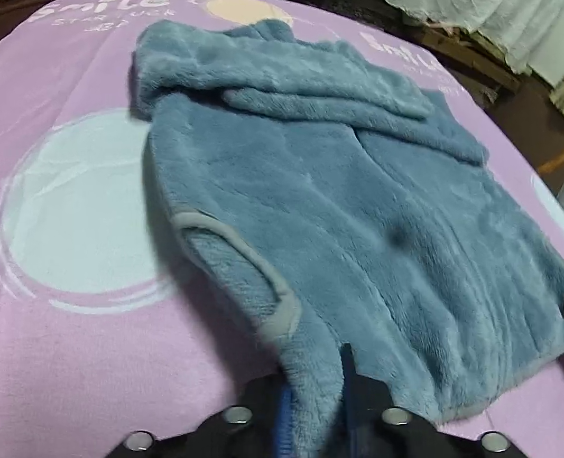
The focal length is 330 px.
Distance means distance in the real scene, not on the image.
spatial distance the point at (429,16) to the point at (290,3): 88 cm.
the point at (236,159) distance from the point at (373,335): 12 cm.
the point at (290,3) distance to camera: 54 cm.
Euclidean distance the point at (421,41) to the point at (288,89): 125 cm.
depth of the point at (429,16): 104 cm.
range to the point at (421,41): 111 cm.
